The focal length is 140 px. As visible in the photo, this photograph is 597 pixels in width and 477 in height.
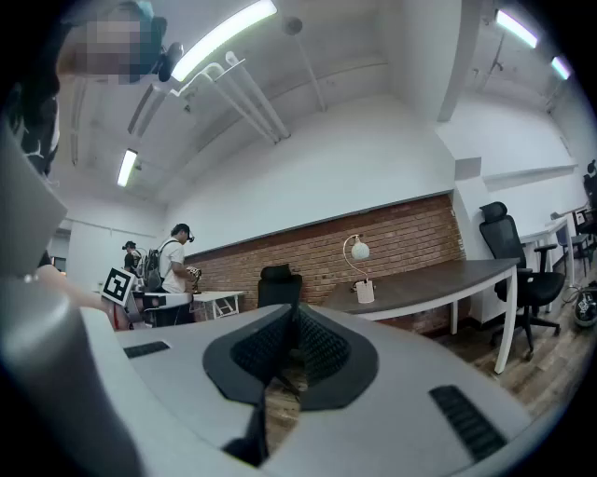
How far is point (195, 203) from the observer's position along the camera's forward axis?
2.524 meters

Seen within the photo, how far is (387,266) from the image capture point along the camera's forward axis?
4.005ft

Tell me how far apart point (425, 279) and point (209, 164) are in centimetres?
363.3

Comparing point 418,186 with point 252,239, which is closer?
point 418,186

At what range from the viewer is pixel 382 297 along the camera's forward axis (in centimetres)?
65.5

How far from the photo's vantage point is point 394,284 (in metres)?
0.835

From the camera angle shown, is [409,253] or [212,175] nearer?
[409,253]

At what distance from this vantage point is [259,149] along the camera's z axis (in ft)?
6.604

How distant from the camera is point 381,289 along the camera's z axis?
803 millimetres

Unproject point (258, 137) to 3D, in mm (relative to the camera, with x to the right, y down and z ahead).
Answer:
(-675, -1697, 2084)

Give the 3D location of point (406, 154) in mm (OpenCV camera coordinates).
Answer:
(1157, -879, 1164)

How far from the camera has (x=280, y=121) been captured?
1.585 meters

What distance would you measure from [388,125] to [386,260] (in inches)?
63.22

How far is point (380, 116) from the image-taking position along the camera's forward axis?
1.326 m

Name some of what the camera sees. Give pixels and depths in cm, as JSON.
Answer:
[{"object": "pen holder", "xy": [365, 291], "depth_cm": 64.2}]

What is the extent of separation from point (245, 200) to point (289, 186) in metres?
0.696

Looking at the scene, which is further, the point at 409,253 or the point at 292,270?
the point at 292,270

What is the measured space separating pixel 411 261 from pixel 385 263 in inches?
10.39
